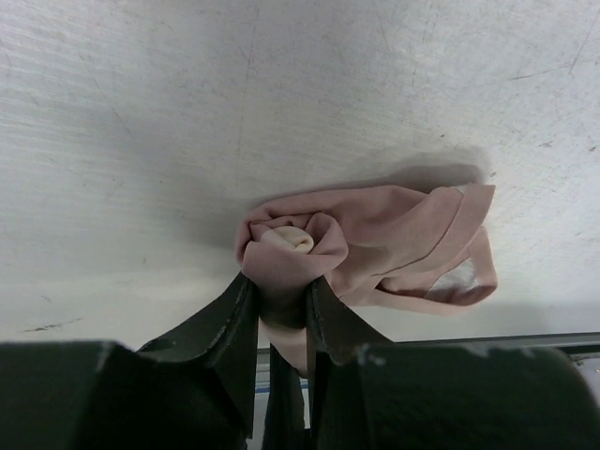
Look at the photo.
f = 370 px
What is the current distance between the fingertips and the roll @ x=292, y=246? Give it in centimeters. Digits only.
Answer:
2.5
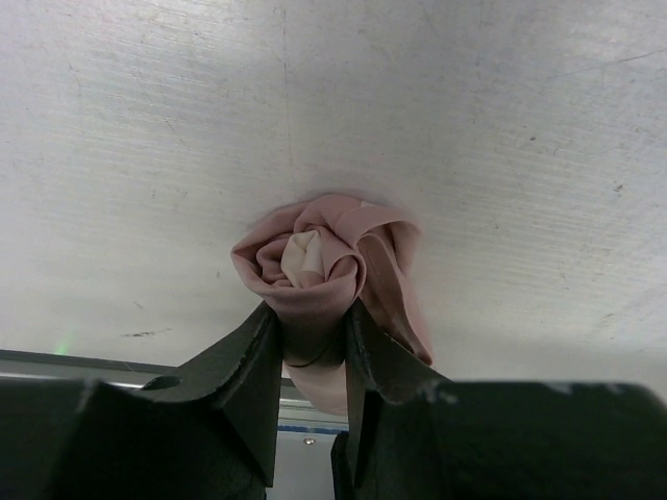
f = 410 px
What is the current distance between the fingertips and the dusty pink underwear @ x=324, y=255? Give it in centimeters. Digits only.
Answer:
2.9
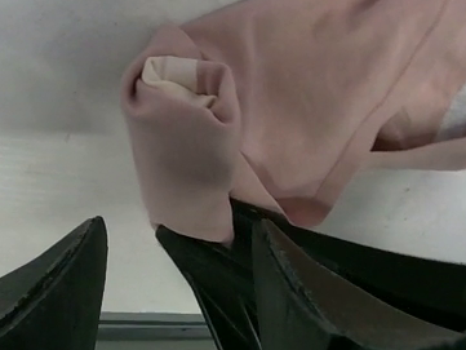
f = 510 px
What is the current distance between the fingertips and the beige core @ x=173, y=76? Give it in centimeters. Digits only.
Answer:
4.5
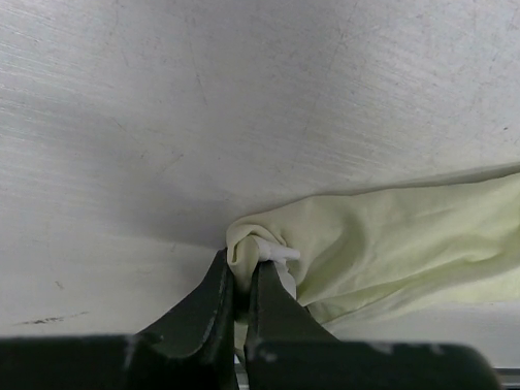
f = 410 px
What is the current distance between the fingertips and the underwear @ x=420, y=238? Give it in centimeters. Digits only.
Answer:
6.6
